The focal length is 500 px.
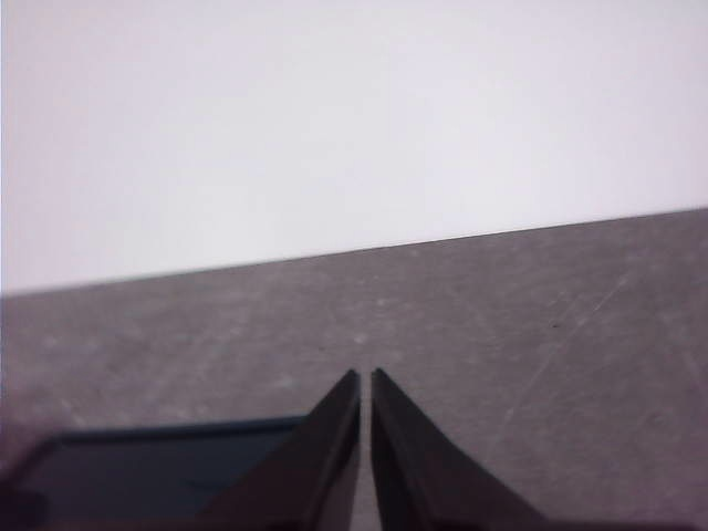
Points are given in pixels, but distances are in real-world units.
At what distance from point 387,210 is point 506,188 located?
169 millimetres

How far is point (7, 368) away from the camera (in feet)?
1.855

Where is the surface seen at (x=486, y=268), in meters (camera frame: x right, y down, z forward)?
(0.151, 0.005, 0.615)

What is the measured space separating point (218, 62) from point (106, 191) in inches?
10.17

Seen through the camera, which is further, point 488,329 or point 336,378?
point 488,329

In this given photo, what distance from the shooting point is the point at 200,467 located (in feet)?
1.150

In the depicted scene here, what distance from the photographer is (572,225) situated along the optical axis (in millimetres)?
712

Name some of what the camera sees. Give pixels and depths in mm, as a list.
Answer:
- tray (145,466): 361 mm

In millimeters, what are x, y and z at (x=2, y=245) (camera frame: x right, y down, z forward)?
(-566, -30, 787)

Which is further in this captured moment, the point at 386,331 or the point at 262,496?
the point at 386,331

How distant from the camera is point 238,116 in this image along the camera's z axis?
69.2 centimetres

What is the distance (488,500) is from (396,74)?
2.144 feet

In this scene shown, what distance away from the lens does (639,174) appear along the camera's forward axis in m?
0.684

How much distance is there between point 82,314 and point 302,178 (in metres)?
0.354

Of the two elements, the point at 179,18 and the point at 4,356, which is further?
the point at 179,18

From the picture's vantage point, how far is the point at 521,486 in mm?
303

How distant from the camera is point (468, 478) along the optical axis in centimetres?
7.5

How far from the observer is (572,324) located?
1.524 ft
